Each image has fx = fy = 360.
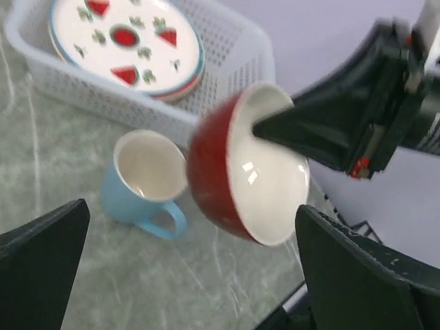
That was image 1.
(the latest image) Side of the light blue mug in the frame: left.
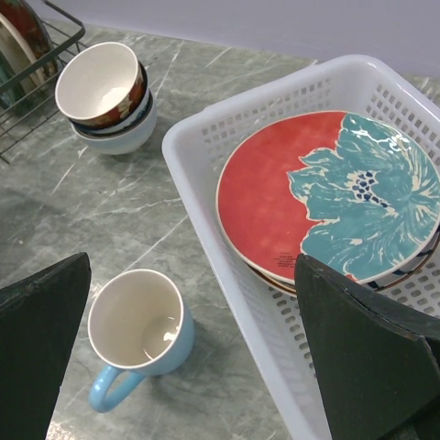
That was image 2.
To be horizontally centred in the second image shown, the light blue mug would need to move right.
